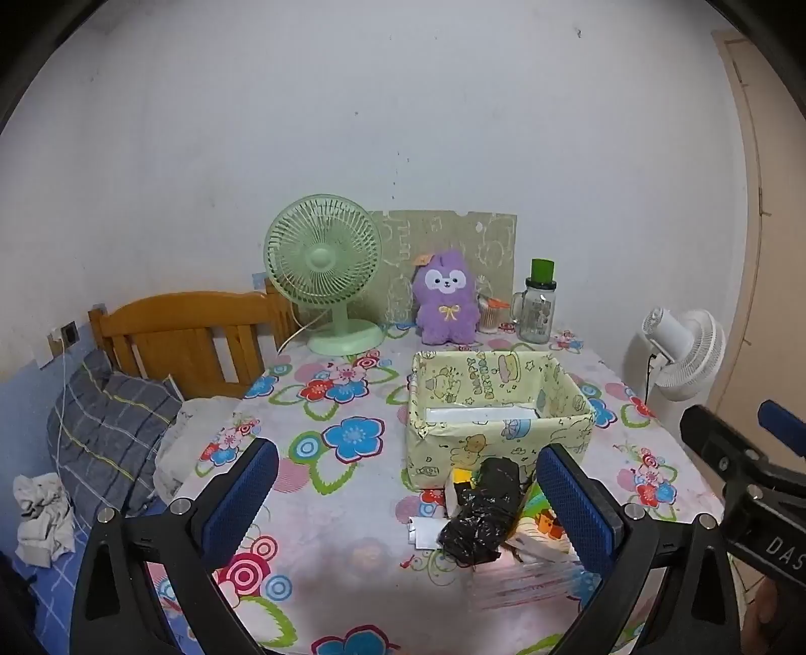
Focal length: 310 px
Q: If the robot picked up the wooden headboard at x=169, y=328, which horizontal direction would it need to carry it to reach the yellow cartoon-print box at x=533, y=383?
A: right
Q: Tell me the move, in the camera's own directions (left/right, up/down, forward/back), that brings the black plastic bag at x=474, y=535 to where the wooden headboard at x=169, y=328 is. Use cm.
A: 79.5 centimetres left, then 22.1 centimetres up, then 54.7 centimetres forward
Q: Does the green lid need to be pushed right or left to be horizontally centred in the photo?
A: left
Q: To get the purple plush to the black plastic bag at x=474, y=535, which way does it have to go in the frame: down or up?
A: down
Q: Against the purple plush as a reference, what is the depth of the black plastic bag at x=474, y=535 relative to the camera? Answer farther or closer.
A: closer
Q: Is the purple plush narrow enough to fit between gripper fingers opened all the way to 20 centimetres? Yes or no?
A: yes
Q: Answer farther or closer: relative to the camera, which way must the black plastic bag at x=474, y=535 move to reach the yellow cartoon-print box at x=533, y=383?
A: farther
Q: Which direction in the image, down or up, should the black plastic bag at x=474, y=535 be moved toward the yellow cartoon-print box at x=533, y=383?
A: up
